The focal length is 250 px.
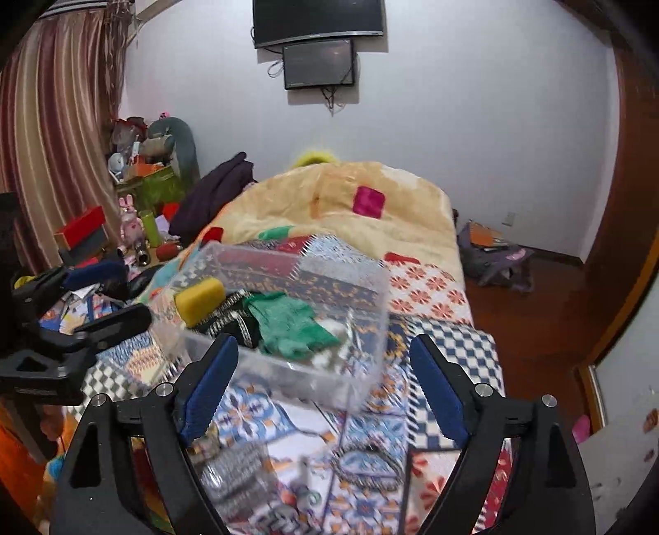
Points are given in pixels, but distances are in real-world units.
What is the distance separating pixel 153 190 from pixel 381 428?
1.739m

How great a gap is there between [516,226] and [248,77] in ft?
6.521

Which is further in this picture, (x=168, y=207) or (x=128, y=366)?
(x=168, y=207)

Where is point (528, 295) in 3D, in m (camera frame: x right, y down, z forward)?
(1.185, 0.127, 1.105)

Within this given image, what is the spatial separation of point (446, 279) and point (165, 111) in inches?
83.04

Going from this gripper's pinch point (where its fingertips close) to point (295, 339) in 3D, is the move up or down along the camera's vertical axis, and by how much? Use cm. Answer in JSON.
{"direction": "down", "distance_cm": 2.3}

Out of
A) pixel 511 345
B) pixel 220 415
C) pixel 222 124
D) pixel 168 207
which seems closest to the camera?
pixel 220 415

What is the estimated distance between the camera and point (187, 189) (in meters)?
1.612

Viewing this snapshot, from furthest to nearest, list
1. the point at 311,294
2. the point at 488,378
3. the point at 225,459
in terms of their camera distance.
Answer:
1. the point at 311,294
2. the point at 488,378
3. the point at 225,459

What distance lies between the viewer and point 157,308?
251mm

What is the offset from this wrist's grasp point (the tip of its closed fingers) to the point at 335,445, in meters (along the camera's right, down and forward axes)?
(0.012, 0.127, 0.073)

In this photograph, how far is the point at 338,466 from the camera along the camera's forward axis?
0.605 feet

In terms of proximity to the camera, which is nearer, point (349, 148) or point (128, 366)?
point (128, 366)

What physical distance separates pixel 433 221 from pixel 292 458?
26.04 inches

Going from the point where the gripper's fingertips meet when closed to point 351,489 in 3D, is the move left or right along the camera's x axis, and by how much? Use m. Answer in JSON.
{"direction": "right", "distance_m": 0.025}

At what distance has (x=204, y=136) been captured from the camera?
4.845 ft

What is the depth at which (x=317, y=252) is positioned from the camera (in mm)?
493

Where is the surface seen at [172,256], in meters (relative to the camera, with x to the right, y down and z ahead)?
(-0.580, -0.066, 0.870)

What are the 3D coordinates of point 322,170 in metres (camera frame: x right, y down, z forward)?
(0.002, -0.311, 0.731)

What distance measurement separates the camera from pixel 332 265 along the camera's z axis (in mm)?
322

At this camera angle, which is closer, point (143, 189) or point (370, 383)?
point (370, 383)

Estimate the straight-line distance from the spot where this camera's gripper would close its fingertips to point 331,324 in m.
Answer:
0.158

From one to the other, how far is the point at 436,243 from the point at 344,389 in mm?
528

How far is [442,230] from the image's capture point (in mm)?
653

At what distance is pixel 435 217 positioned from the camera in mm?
665

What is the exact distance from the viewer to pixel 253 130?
140.3 cm

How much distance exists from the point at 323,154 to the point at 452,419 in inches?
60.57
